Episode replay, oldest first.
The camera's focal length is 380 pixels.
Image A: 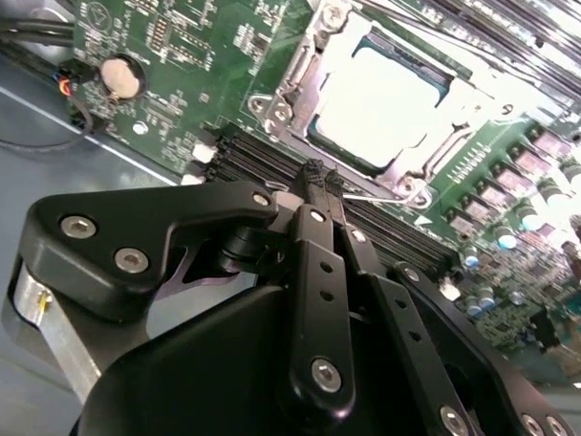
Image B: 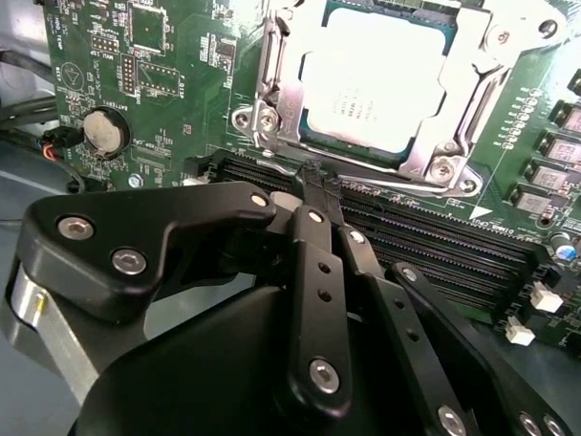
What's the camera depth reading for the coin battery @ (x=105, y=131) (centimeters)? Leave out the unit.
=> 17.4
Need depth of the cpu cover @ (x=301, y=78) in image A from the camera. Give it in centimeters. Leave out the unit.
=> 16.5
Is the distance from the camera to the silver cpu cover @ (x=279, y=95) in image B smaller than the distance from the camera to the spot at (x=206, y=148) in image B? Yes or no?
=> yes
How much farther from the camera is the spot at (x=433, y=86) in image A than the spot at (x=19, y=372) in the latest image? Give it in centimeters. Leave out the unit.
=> 3.5
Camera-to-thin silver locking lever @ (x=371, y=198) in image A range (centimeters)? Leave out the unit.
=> 19.7
